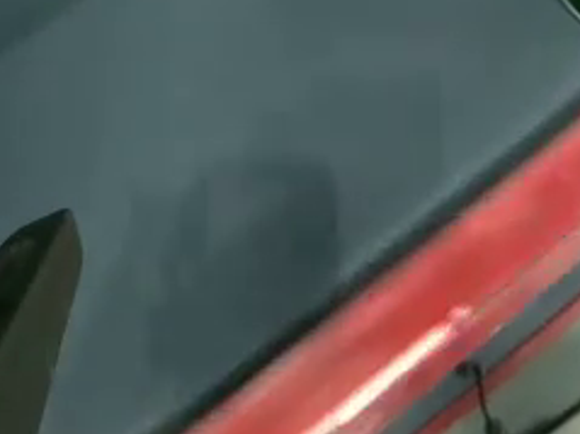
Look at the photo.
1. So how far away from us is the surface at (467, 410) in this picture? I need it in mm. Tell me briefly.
The camera sees the surface at (467, 410) at a depth of 1048 mm.
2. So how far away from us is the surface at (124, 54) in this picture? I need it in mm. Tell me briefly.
The camera sees the surface at (124, 54) at a depth of 276 mm.
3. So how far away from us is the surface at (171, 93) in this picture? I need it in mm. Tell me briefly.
The camera sees the surface at (171, 93) at a depth of 269 mm.
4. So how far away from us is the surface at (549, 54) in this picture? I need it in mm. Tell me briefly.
The camera sees the surface at (549, 54) at a depth of 260 mm.
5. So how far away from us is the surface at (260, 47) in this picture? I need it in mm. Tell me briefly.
The camera sees the surface at (260, 47) at a depth of 271 mm.
